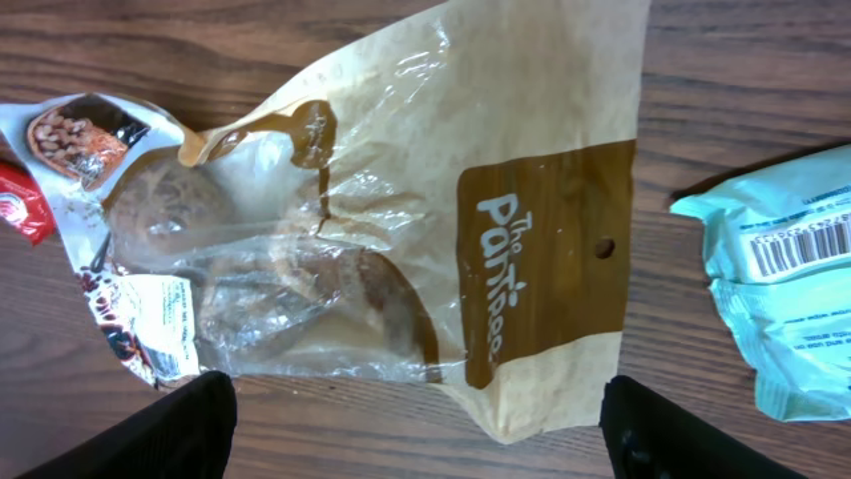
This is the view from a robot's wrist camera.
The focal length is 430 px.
Sweeping your eyes across this photo in one direction, from which side, left or right, should you start so that the glossy cream packet at (x=374, y=234) is seen before the thin red packet at (x=24, y=210)?
=> right
After rotating this photo by 180 degrees, is the glossy cream packet at (x=374, y=234) to the right or left of the thin red packet at (x=24, y=210)?
=> left
